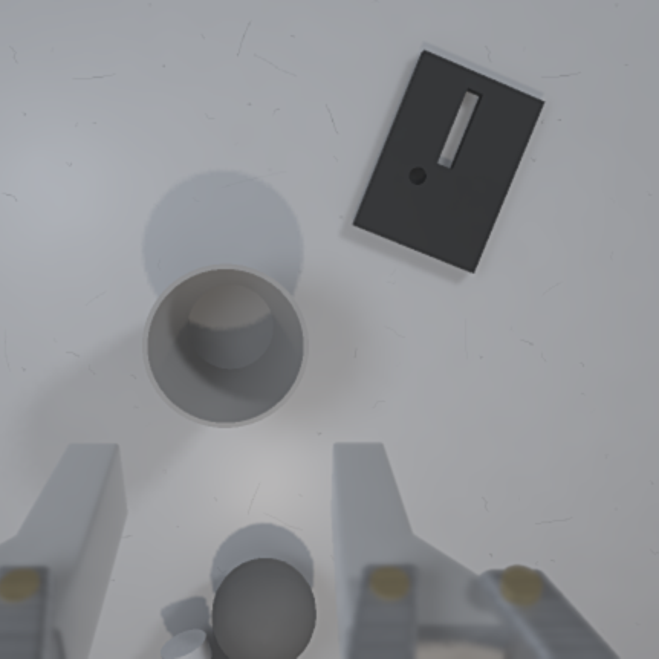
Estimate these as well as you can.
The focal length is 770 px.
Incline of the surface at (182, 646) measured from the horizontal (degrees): 90 deg
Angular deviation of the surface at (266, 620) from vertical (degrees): 69 deg
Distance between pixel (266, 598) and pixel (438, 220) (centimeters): 25.8 centimeters
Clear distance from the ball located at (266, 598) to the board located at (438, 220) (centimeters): 21.8 centimeters
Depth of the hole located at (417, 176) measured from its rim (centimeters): 0.6 centimeters
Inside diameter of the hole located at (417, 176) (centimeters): 1.1 centimeters
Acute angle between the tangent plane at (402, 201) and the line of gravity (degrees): 90 deg
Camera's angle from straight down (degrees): 10 deg
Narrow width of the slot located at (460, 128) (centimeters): 1.1 centimeters
